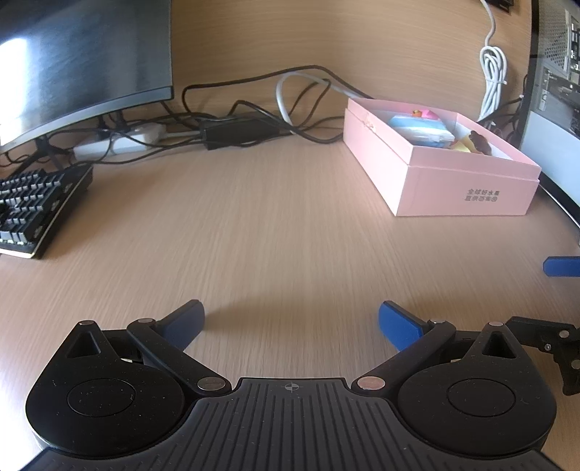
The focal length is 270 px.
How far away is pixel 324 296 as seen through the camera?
0.161 meters

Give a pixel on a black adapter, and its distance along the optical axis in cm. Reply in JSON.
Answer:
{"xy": [239, 129], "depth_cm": 33.9}

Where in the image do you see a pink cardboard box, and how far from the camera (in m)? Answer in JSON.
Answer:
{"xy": [457, 181], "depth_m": 0.198}

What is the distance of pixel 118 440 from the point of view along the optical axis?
3.5 centimetres

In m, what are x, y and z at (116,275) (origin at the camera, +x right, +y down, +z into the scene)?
(-0.128, 0.027, 0.169)

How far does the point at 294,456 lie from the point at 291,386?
2.2 cm

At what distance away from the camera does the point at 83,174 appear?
0.233 meters

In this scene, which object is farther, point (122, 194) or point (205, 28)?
point (205, 28)

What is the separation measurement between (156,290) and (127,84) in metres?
0.255

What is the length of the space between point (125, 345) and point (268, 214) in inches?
6.41

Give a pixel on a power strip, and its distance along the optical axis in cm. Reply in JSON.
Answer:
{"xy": [120, 143], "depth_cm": 34.8}

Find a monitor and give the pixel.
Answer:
(80,65)

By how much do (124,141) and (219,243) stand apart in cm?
30.1

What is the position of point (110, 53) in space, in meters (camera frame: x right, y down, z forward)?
(-0.219, -0.225, 0.213)

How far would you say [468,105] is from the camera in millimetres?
353

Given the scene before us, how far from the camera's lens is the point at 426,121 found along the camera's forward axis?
24.8cm

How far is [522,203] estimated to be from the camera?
216 millimetres

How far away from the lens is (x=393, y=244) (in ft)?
0.644

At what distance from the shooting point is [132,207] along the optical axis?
9.28 inches

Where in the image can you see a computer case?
(558, 83)

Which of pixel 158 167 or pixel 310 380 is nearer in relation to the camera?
pixel 310 380

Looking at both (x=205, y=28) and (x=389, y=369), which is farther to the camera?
(x=205, y=28)
